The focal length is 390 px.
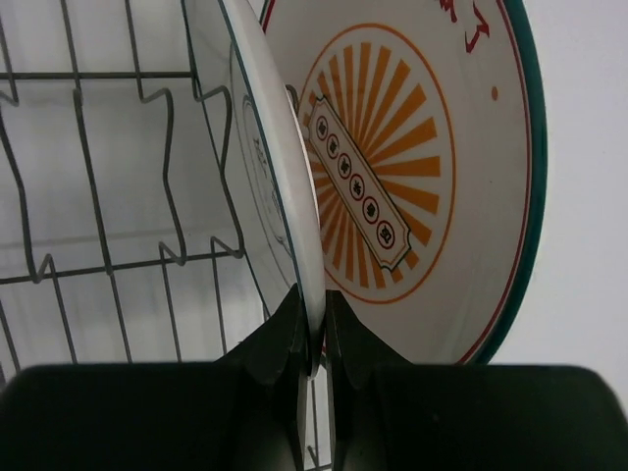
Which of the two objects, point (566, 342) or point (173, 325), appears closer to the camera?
point (173, 325)

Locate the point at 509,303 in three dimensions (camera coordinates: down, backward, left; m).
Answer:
(0.017, -0.102, -0.050)

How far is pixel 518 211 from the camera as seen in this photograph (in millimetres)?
96

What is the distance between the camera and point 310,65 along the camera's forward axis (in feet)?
0.592

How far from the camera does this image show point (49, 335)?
24.8cm

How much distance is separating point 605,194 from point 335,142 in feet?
1.022

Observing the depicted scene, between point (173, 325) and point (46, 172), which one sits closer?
point (46, 172)

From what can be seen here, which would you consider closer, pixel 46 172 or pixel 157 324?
pixel 46 172

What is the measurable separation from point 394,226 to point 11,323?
0.249 metres

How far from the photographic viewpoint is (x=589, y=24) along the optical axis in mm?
308

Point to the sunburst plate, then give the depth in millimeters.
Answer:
[412, 167], 137 millimeters

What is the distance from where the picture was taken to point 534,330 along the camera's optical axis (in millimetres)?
367

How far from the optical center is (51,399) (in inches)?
1.24

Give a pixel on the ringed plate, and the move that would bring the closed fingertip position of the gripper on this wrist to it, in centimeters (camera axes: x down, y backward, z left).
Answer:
(280, 167), offset (-4.0, 4.9, 0.8)

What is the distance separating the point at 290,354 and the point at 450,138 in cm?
7.9

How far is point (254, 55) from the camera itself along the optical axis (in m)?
0.095

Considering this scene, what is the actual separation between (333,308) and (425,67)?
0.081 m

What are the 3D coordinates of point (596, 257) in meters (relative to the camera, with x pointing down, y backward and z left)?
(0.017, -0.369, -0.266)

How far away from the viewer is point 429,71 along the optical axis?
12.0 centimetres
